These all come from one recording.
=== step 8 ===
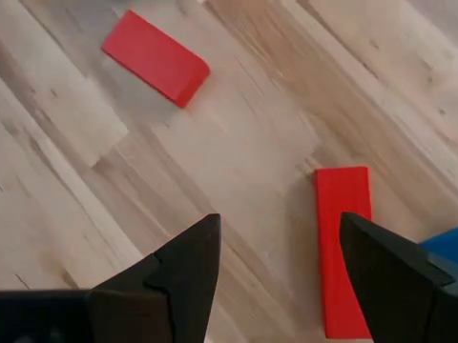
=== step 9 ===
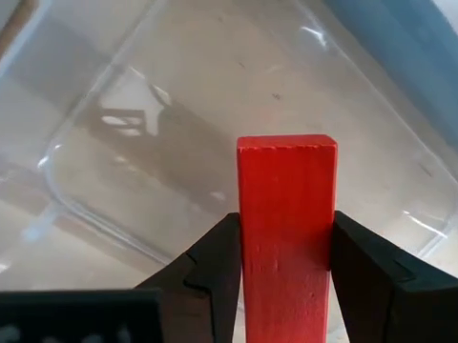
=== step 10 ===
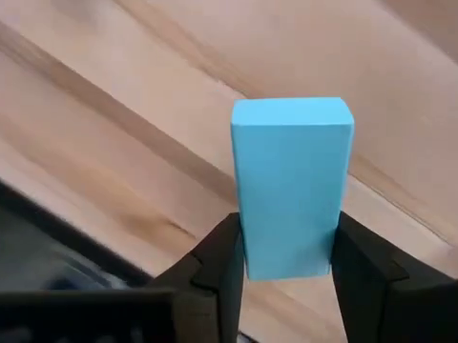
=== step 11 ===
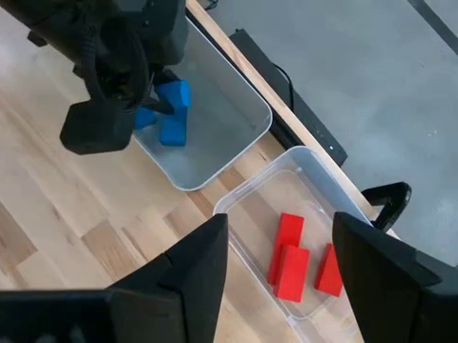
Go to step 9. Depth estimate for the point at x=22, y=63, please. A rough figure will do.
approximately 11 centimetres
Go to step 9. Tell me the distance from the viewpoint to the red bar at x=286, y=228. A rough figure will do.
approximately 9 centimetres
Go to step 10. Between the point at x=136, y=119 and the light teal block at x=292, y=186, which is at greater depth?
the point at x=136, y=119
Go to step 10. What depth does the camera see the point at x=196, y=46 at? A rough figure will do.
approximately 12 centimetres
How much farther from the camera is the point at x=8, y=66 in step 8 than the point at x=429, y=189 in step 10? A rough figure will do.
10 centimetres
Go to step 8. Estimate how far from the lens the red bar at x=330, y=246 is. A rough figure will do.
approximately 16 centimetres
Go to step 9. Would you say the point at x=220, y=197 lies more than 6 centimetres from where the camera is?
yes
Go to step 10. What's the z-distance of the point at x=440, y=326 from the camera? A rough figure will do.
approximately 4 centimetres
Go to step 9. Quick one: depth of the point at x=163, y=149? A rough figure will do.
approximately 13 centimetres
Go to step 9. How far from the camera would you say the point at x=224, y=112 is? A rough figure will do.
approximately 13 centimetres
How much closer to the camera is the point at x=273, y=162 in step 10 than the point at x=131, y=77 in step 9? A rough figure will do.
4 centimetres
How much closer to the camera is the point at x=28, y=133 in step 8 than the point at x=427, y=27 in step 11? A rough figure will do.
126 centimetres
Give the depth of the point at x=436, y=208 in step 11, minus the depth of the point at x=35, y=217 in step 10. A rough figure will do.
110 centimetres
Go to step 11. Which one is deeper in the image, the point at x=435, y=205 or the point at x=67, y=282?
the point at x=435, y=205
